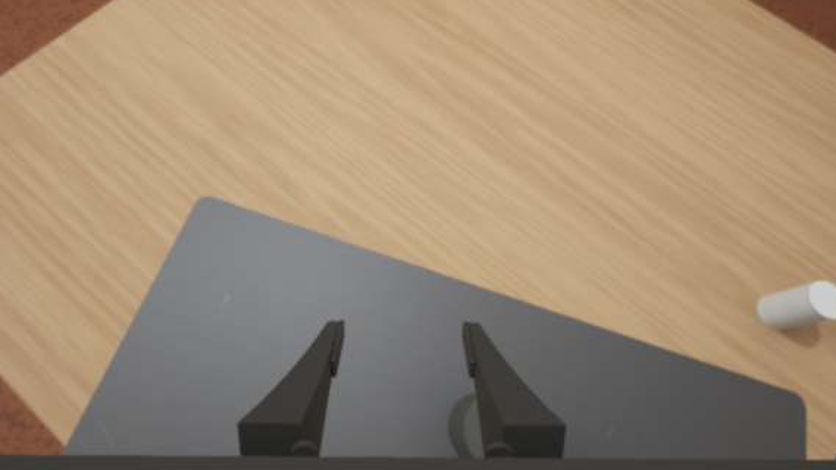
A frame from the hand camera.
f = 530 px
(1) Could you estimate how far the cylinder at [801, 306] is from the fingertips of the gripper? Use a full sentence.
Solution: The straight-line distance between the gripper tips and the cylinder at [801, 306] is 0.373 m.
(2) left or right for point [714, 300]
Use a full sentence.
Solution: With respect to the fingers, point [714, 300] is located on the right.
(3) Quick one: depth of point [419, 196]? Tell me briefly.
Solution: In camera coordinates, point [419, 196] has a depth of 0.446 m.
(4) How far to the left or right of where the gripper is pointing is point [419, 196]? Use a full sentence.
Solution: The lateral shift required before the jaws line up with point [419, 196] is 0.011 m right.
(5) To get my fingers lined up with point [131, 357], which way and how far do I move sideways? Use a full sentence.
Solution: In the left-right direction, point [131, 357] is displaced from the claw by 0.194 m left.
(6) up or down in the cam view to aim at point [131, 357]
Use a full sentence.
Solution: For pointing at point [131, 357], the required shift in the wrist image is down.
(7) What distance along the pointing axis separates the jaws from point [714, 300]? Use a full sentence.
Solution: The approach depth from the fingertips to point [714, 300] is about 0.247 m.
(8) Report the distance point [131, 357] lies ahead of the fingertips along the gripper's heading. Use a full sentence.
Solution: The fingertips would draw level with point [131, 357] after a forward move of 0.189 m.
